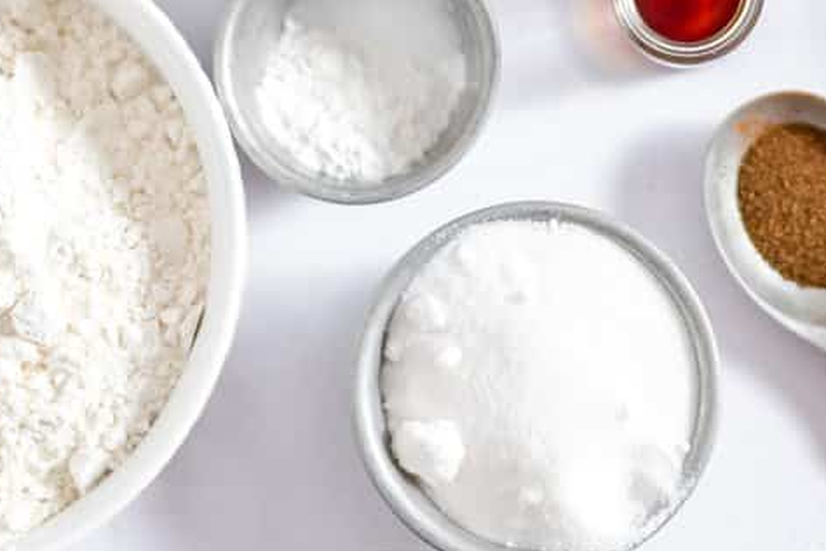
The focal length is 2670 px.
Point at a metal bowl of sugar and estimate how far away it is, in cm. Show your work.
Location: (420, 497)
Edges: (379, 489), (692, 285)
Size in the image = √((692 − 379)² + (489 − 285)²) = 374 px
True size ≈ 8.4 cm
Distance from the camera = focal length × true size / size in the image = 2670 × 8.4 / 374 = 60.0 cm
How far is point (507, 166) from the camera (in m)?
0.63
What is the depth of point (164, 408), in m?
0.58
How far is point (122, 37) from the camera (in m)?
0.60
